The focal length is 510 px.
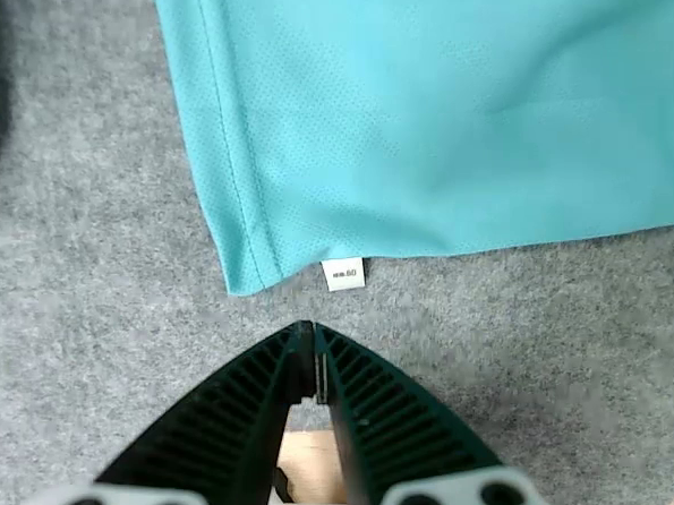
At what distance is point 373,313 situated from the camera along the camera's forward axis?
0.651ft

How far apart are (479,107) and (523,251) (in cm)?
5.7

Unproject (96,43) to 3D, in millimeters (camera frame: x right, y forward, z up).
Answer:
(-76, 163, 66)

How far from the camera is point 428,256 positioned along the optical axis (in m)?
0.183

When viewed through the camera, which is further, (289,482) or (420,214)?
(289,482)

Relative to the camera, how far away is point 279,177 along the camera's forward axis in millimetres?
172

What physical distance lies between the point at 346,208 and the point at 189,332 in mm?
79

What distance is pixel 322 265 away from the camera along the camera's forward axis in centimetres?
19.1

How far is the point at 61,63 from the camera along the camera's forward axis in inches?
6.52

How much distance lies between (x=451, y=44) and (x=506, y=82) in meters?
0.022

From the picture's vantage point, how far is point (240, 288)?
182 mm

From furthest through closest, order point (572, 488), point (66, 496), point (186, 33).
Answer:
point (572, 488) → point (186, 33) → point (66, 496)

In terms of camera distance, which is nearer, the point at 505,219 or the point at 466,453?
the point at 466,453

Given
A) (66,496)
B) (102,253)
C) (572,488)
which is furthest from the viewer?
(572,488)

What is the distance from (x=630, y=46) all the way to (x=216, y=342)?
17.6 centimetres

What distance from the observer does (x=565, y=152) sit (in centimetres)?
17.5

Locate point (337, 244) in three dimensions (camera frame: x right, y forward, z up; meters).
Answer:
(0.000, 0.177, 0.003)

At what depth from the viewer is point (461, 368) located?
207 mm

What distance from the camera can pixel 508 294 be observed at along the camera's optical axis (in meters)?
0.195

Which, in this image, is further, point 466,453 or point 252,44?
point 252,44

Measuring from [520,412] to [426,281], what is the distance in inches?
2.86

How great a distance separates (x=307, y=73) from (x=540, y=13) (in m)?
0.071

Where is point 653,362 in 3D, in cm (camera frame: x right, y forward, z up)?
(12.5, 20.5, -4.4)
